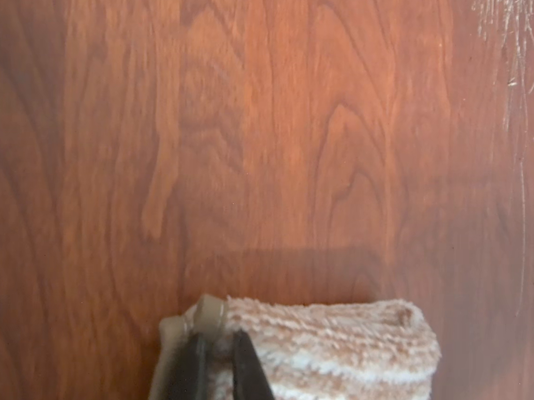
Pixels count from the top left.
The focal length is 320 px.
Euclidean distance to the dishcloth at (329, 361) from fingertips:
3.6cm
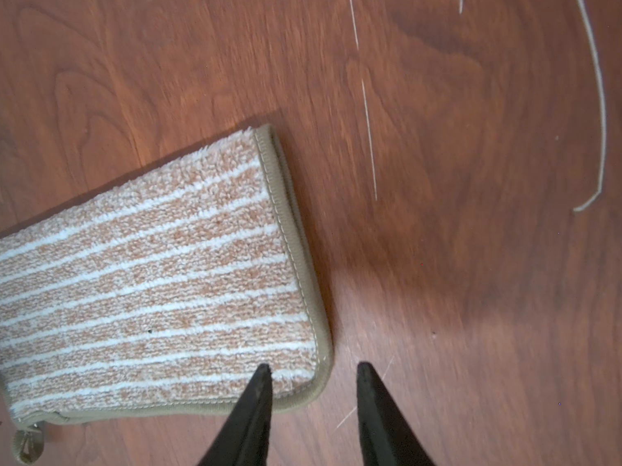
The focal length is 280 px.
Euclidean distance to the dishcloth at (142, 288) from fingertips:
12.0cm
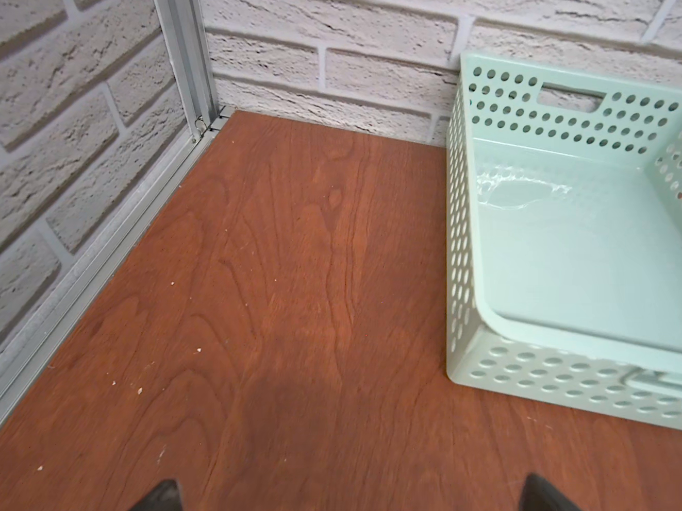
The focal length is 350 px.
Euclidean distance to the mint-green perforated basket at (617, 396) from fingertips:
19.2cm
